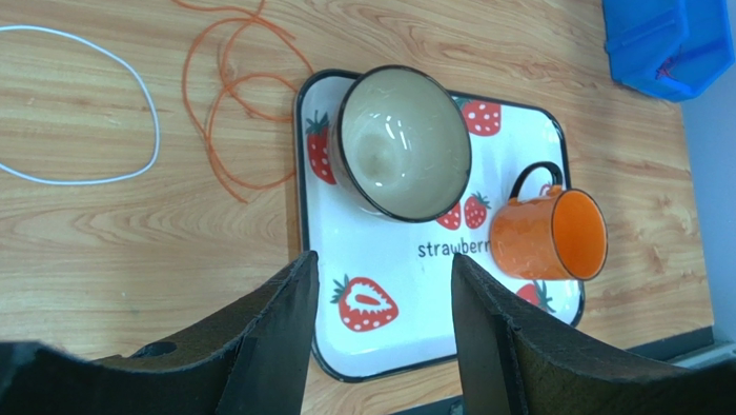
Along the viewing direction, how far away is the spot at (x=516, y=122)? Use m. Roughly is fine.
0.53
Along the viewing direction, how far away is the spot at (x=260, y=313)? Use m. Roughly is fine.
0.09
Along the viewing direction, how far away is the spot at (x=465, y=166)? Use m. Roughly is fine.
0.40
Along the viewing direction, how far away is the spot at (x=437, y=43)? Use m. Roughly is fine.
0.49
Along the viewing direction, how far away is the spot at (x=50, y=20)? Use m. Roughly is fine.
0.31
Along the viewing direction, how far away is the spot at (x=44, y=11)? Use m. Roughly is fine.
0.31
